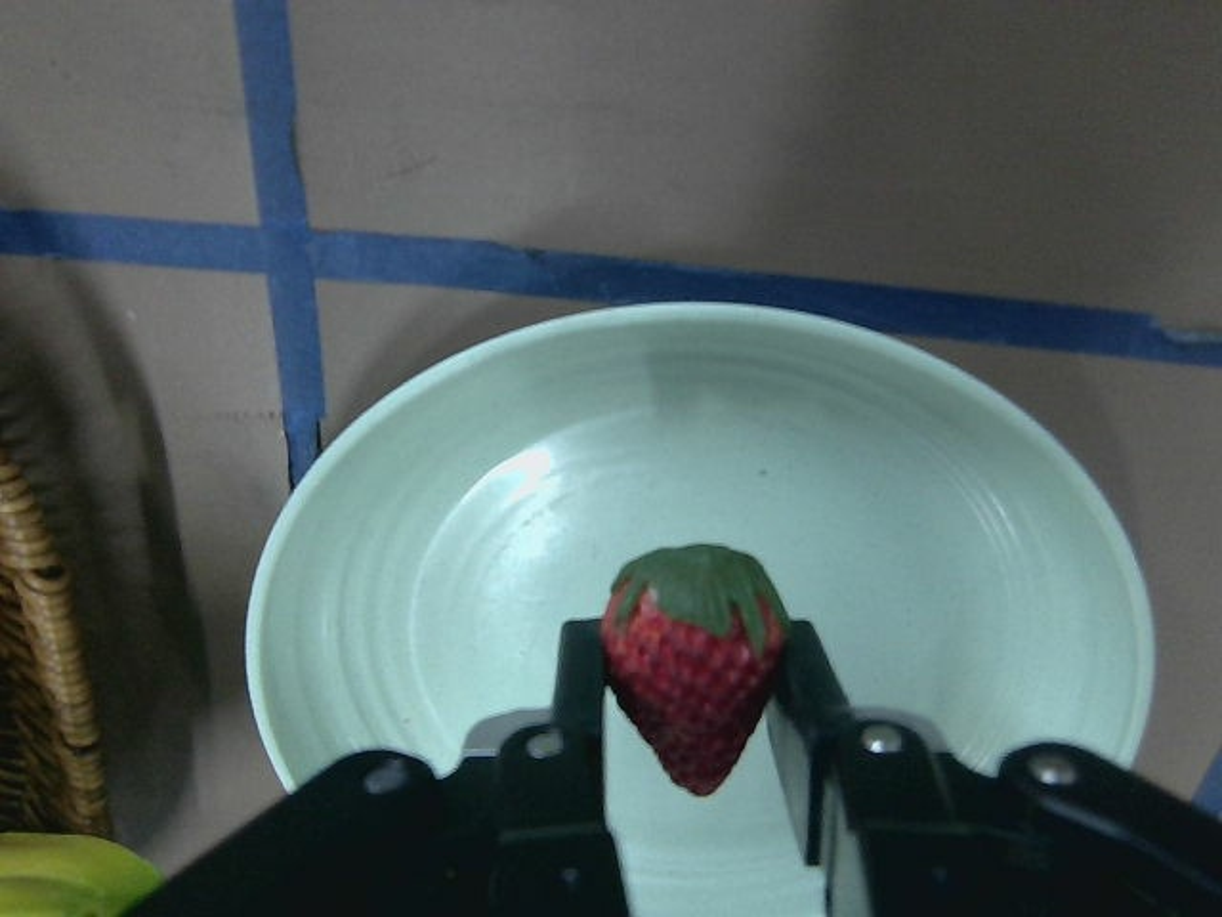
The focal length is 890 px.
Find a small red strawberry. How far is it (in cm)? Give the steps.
Location: (694, 629)
Edge pixels: (656, 752), (720, 547)
Apparent size = sqrt((720 - 656)**2 + (752 - 547)**2) = 215 px
Real size ~ 3.5 cm
Depth = focal length * real size / apparent size = 890 * 3.5 / 215 = 14.5 cm
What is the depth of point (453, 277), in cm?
18.0
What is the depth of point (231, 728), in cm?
24.6
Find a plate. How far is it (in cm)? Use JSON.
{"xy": [957, 562], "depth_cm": 19.4}
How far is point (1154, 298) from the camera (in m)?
0.175
